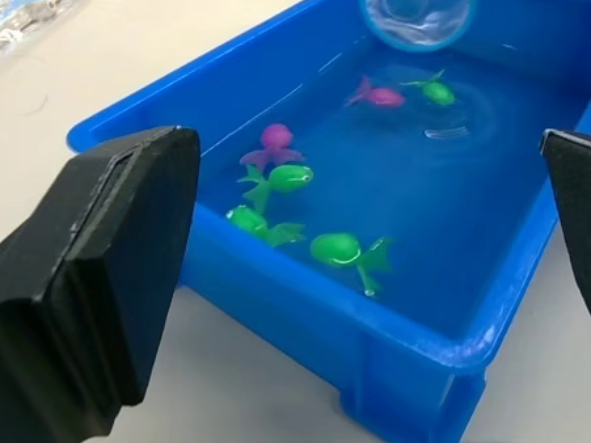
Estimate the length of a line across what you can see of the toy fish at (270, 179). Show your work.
True size ≈ 3.1 cm
Edge pixels: (244, 197), (291, 165)
Size in pixels = √((291 − 244)² + (197 − 165)²) = 57 px
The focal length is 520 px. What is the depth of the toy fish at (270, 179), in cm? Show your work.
Distance from the camera = focal length × true size ÷ size in pixels = 520 × 3.1 ÷ 57 = 28.3 cm
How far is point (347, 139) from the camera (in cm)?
31.3
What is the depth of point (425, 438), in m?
0.176
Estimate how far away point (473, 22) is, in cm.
35.1
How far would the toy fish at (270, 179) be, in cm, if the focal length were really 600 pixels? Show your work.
Distance from the camera = focal length × true size ÷ size in pixels = 600 × 3.1 ÷ 57 = 32.6 cm
